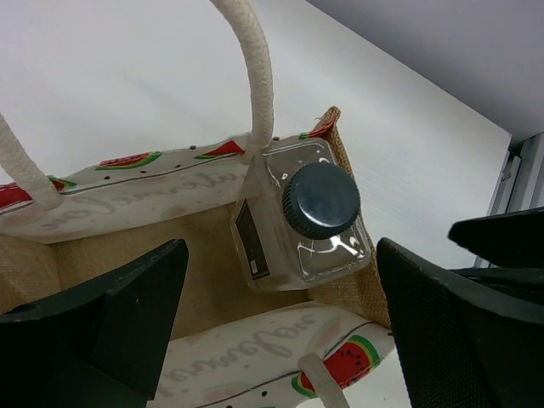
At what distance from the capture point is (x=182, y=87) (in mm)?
345

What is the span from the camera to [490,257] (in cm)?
18.4

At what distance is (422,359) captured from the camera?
0.102 meters

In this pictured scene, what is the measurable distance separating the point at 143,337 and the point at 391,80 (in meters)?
0.406

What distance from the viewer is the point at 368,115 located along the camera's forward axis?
1.269 feet

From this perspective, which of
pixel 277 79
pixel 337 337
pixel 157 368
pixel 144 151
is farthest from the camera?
pixel 277 79

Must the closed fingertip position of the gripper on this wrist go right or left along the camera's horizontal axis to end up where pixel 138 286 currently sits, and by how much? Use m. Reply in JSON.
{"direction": "left", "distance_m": 0.043}

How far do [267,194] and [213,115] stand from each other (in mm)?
203

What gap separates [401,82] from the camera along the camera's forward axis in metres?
0.411

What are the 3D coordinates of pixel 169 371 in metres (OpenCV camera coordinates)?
(-0.069, 0.108, 0.212)

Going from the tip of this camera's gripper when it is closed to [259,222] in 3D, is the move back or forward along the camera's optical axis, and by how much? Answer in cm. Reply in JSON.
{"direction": "forward", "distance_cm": 4.6}

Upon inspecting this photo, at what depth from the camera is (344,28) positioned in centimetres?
41.4

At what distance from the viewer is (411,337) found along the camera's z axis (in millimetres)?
110

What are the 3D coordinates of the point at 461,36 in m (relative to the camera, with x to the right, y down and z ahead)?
(0.216, -0.196, 0.382)

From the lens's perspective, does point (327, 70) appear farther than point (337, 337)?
Yes

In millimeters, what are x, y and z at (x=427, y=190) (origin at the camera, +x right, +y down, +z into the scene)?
(173, -16, 378)

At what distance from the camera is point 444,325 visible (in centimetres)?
8.8

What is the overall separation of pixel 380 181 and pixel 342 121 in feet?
0.262

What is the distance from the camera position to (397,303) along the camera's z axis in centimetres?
12.4

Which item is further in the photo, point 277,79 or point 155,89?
point 277,79

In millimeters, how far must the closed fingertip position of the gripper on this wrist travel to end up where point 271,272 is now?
49

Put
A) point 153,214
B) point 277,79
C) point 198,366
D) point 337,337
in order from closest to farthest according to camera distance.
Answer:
point 337,337, point 198,366, point 153,214, point 277,79

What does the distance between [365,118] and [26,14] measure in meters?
0.367

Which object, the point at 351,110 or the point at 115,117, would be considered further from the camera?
the point at 351,110

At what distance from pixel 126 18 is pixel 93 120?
12.4 cm

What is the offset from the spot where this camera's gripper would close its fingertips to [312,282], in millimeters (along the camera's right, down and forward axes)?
(16, 19, 11)

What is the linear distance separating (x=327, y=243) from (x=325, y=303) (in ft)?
0.331
